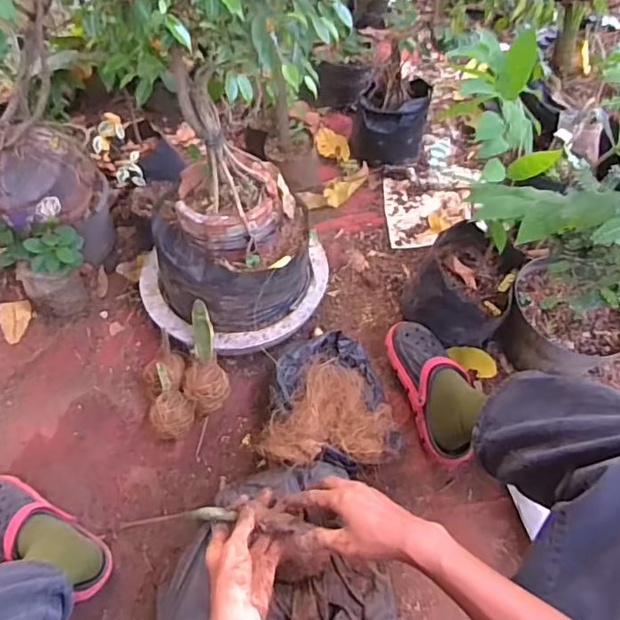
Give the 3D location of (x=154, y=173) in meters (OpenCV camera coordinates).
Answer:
(-0.373, -0.330, 1.275)

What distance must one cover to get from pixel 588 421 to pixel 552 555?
0.553 ft

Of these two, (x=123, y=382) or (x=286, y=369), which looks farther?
(x=123, y=382)

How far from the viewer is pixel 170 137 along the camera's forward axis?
4.798ft

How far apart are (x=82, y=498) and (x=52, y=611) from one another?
10.79 inches

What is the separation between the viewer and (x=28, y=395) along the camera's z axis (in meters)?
1.04

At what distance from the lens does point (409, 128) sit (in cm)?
124.7

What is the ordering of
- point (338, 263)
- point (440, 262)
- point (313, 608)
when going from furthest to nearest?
point (338, 263) > point (440, 262) > point (313, 608)

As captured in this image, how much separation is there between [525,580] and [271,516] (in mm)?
280

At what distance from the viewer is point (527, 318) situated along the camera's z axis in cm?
93.5

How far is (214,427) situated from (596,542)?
641 mm

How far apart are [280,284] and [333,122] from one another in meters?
0.70

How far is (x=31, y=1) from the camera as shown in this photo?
2.864 ft

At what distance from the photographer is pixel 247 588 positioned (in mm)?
584

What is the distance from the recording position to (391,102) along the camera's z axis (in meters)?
1.25

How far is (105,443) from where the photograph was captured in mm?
983

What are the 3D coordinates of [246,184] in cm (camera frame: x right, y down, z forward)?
(-11.1, -21.9, 92.6)

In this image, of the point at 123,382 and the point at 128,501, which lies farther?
the point at 123,382

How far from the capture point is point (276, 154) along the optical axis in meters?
1.25

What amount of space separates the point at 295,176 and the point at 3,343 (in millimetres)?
728

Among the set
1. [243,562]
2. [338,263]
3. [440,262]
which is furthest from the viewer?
[338,263]

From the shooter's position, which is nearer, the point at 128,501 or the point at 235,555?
the point at 235,555

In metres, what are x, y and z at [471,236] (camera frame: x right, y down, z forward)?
(0.299, -0.138, 0.994)
